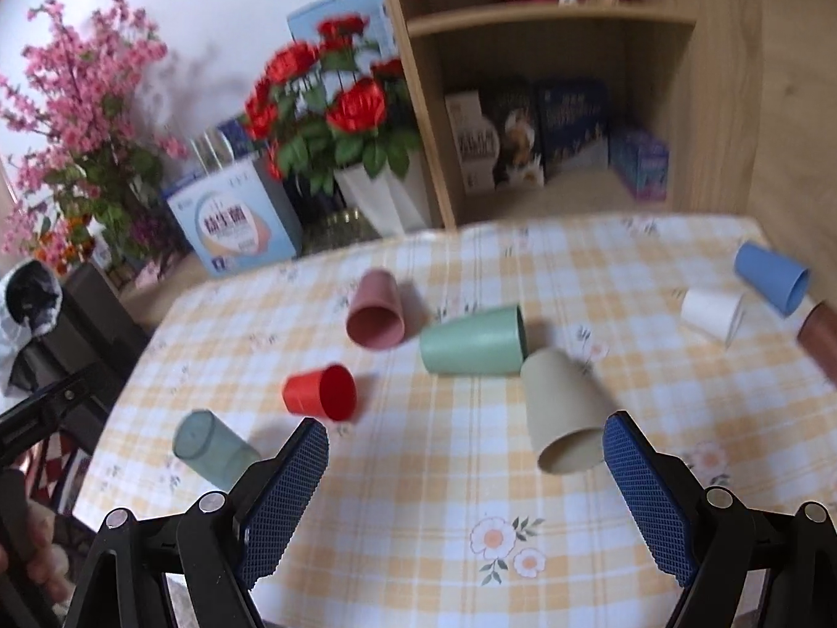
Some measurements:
Input: If you stood facing the lens, would the pink cup near 374,323 be on your right compared to the beige cup near 568,409?
Output: yes
Input: If sunlight bounced off a mirror at the green cup near 486,343 and landed on the red cup near 325,393, which way in the frame would the reflected light travel, right or left?
Output: left
Input: Suppose an object were set at the exact midpoint of the green cup near 486,343 and the red cup near 325,393. Would it show up right of the green cup near 486,343 in the image?
Output: no
Input: If this shot were displayed unmirrored, unlike a selfie preview, is the beige cup near 568,409 on the left or right of the white cup near 713,312?
Output: left
